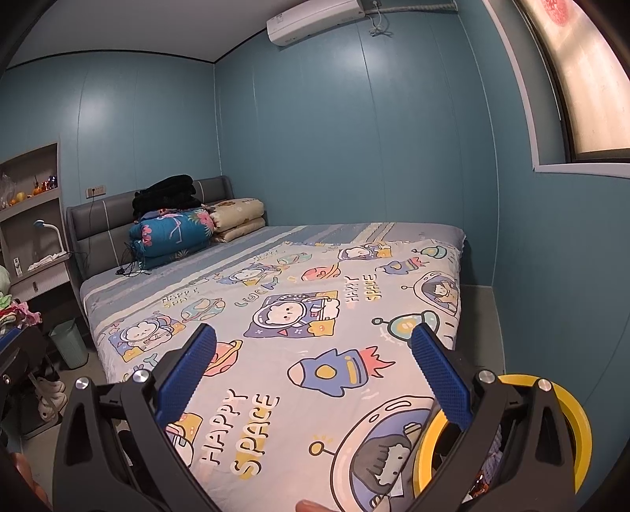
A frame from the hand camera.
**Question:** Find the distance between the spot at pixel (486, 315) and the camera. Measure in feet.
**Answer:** 3.9

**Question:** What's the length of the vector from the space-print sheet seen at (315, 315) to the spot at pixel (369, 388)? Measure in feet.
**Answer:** 1.0

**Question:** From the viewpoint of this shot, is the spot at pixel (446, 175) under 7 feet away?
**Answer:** Yes.

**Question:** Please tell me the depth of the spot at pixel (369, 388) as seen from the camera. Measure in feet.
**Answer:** 1.3

